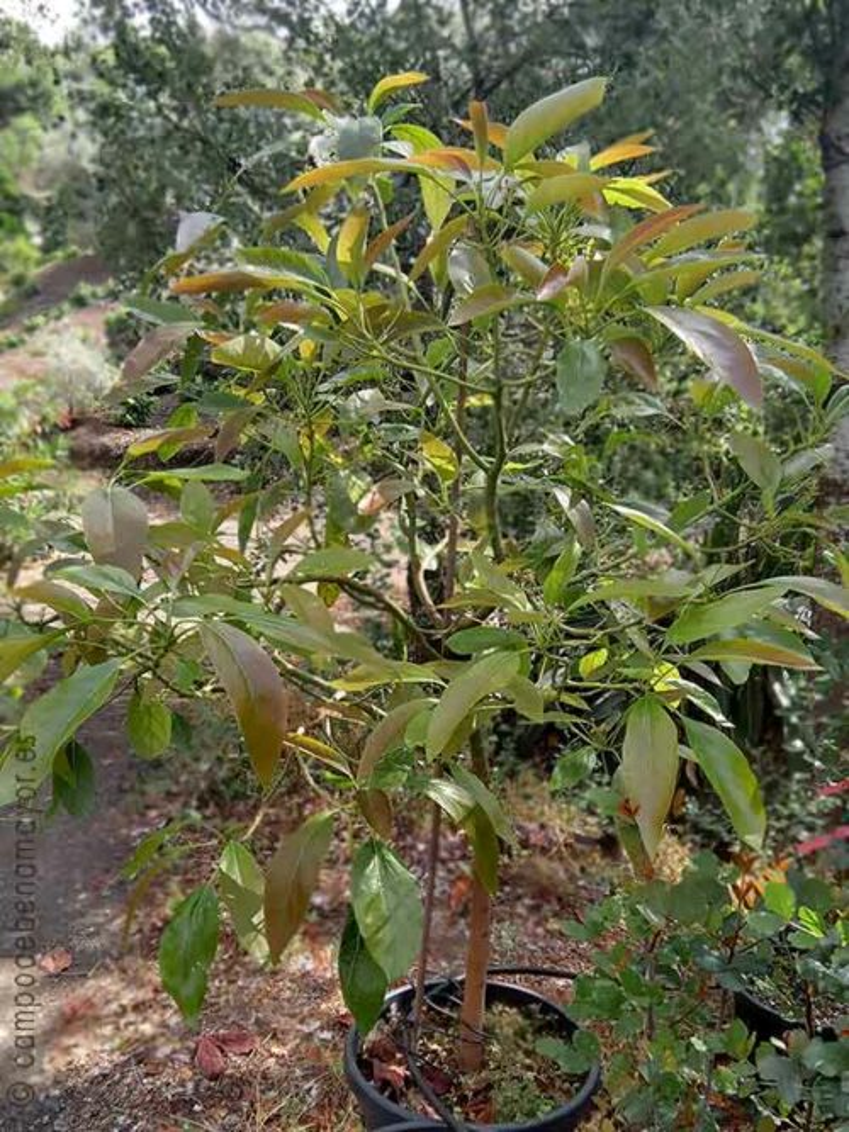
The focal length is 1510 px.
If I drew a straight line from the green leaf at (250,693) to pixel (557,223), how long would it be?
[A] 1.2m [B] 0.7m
[B] 0.7m

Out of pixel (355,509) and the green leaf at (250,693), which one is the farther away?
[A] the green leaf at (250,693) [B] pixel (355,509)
[B] pixel (355,509)

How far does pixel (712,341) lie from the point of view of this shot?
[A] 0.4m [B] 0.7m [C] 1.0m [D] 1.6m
[D] 1.6m

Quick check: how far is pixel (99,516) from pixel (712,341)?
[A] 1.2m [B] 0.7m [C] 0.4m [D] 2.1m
[B] 0.7m

